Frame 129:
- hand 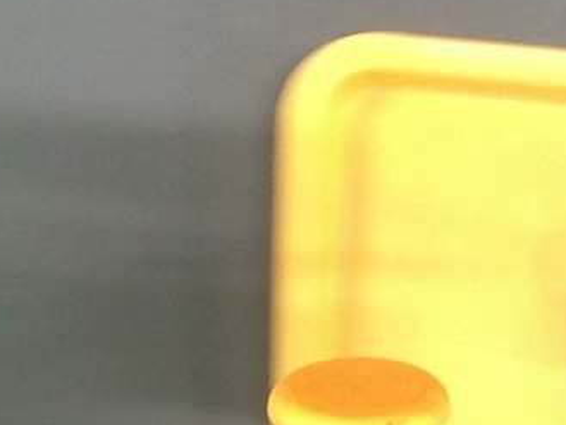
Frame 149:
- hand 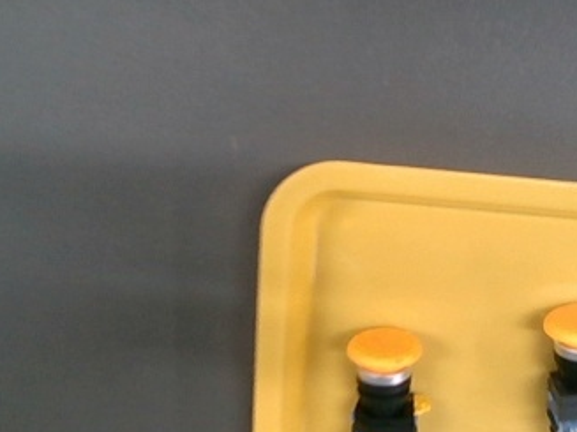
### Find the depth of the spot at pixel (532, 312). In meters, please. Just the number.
0.359

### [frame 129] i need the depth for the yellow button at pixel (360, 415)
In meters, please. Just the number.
0.129

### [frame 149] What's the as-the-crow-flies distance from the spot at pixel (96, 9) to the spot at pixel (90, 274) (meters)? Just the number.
0.142

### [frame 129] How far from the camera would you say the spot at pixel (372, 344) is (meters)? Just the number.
0.332

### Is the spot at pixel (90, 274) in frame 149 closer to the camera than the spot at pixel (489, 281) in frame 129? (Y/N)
N

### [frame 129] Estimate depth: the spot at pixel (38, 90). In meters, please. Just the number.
0.327

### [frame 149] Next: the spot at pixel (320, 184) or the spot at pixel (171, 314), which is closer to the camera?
spot at pixel (320, 184)

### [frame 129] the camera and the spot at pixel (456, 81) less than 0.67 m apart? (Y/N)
Y

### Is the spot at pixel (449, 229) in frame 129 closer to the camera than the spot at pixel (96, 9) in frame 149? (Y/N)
Y

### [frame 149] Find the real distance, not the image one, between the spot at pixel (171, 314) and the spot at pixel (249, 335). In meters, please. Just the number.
0.046

